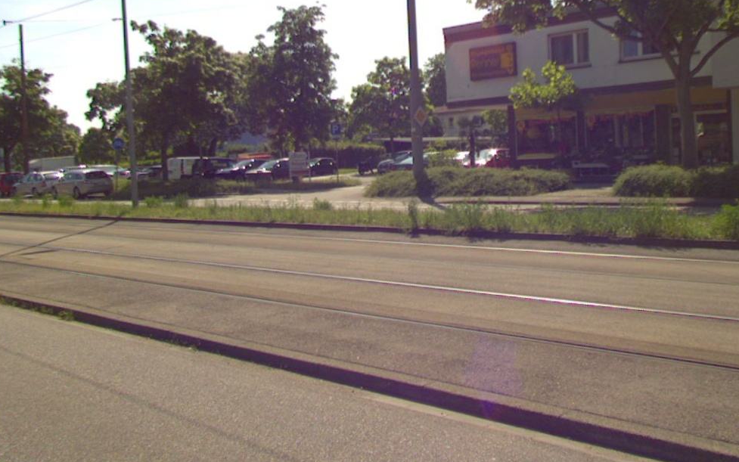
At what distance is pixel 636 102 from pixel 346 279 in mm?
24309

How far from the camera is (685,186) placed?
19922 millimetres

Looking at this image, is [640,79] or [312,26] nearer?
[640,79]

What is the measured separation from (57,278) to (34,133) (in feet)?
161

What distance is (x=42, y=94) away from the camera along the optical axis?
51.2 m

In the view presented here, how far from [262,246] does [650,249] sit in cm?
682

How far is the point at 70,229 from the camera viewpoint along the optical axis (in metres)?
20.6

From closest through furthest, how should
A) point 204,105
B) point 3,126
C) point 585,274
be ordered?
point 585,274 < point 204,105 < point 3,126

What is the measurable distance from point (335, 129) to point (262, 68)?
5.16 m

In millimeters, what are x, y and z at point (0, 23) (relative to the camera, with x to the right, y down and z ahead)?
(-10365, -5692, 21141)

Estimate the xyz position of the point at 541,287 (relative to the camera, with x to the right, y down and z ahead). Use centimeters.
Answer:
(187, 59, 818)

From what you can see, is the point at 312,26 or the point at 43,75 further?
the point at 43,75

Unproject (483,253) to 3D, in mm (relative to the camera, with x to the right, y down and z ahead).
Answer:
(1703, 323, 11210)

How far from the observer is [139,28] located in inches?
1612

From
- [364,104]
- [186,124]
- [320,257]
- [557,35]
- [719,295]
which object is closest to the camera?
[719,295]

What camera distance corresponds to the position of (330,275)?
9.94m

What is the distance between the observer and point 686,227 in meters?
10.7

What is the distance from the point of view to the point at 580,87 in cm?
2981

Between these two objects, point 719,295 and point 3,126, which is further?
point 3,126

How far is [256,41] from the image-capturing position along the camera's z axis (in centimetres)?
4037

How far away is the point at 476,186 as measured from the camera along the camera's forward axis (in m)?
24.8

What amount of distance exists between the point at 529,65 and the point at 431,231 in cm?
1995

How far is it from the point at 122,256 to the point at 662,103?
23461 millimetres
